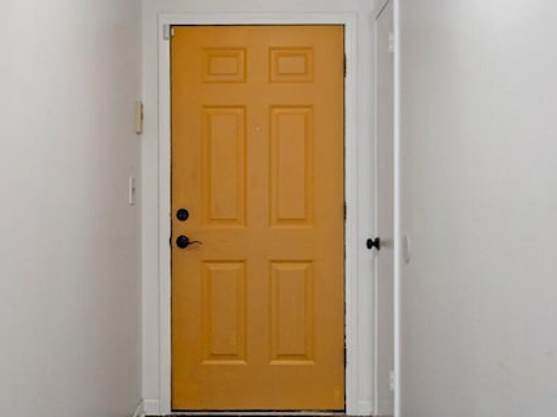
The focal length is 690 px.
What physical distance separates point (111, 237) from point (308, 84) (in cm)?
144

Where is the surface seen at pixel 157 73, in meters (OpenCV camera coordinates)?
(-0.66, -0.73, 3.71)

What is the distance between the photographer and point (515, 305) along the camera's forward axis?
1.75 m

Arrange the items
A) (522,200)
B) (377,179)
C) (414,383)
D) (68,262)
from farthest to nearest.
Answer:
(377,179) > (414,383) > (68,262) > (522,200)

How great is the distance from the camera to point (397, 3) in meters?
3.11

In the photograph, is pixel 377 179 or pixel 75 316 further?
pixel 377 179

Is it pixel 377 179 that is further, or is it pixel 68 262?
pixel 377 179

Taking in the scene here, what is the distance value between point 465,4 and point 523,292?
3.18 feet

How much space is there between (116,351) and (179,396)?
78cm

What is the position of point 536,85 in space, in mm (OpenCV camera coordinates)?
(601, -287, 1633)

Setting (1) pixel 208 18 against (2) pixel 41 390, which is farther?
(1) pixel 208 18

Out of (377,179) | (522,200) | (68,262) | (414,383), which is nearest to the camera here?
(522,200)

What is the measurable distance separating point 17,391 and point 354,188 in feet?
7.68

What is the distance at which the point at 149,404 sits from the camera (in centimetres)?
369

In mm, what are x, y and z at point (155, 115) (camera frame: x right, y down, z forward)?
(-665, -506, 3710)

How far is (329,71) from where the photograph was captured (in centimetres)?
375

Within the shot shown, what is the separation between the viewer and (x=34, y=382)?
6.16ft

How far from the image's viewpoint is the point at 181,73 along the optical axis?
372 centimetres

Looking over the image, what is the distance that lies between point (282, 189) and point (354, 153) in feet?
1.42

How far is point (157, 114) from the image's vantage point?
371 centimetres

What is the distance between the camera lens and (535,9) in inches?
64.3

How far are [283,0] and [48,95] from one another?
6.63 ft

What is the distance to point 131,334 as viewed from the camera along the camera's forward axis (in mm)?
3394
